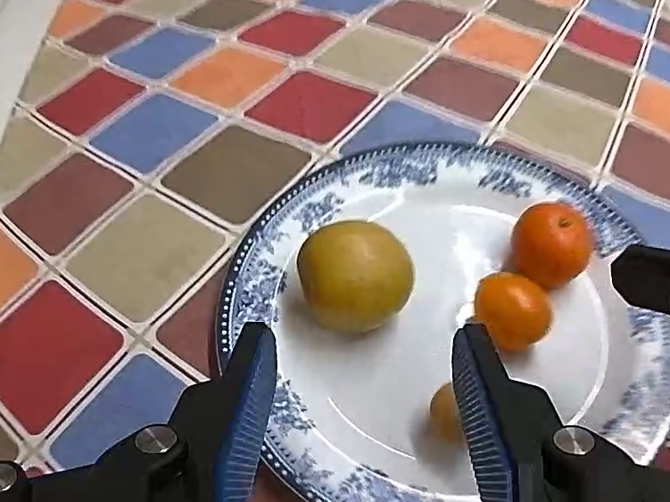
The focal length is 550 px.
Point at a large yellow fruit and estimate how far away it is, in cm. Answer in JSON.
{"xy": [358, 275], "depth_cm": 21.5}
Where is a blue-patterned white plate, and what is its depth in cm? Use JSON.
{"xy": [348, 436], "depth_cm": 20.2}
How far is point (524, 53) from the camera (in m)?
0.418
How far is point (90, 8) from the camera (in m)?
0.477
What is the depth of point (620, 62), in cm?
42.0
